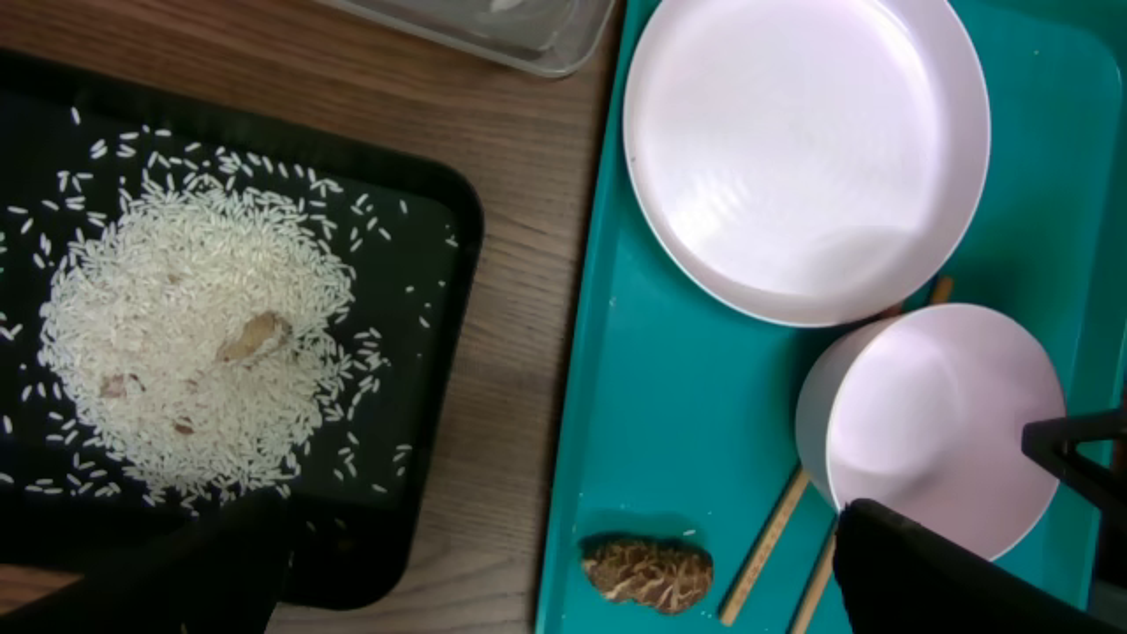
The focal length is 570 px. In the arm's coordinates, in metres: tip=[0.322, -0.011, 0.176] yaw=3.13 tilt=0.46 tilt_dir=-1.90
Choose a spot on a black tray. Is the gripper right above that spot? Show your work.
Black tray: at (64, 534)
Spot straight below the gripper: (504, 380)
Gap right in the picture ≈ -0.186 m
Gap up in the picture ≈ -0.063 m
Picture right, in the arm's axes = (cos(yaw), sin(yaw)) = (cos(3.13), sin(3.13)) = (-1.000, 0.012)
Picture up, in the arm's axes = (-sin(yaw), cos(yaw)) = (-0.012, -1.000)
Move = gap right × picture right + gap up × picture up = -0.186 × (-1.000, 0.012) + (-0.063) × (-0.012, -1.000) = (0.187, 0.061) m
Goal = tip + move = (0.322, -0.011) + (0.187, 0.061) = (0.509, 0.050) m
Distance to move = √(0.187² + 0.061²) = 0.197 m
Lined up (within 0.02 m)? 0.197 ≥ 0.02, so no
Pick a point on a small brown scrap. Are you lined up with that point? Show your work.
Small brown scrap: at (647, 571)
Spot straight below the gripper: (504, 380)
Gap right in the picture ≈ 0.064 m
Gap up in the picture ≈ -0.084 m
Picture right, in the arm's axes = (cos(yaw), sin(yaw)) = (cos(3.13), sin(3.13)) = (-1.000, 0.012)
Picture up, in the arm's axes = (-sin(yaw), cos(yaw)) = (-0.012, -1.000)
Move = gap right × picture right + gap up × picture up = 0.064 × (-1.000, 0.012) + (-0.084) × (-0.012, -1.000) = (-0.063, 0.085) m
Goal = tip + move = (0.322, -0.011) + (-0.063, 0.085) = (0.259, 0.074) m
Distance to move = √((-0.063)² + 0.085²) = 0.106 m
Lined up (within 0.02 m)? 0.106 ≥ 0.02, so no
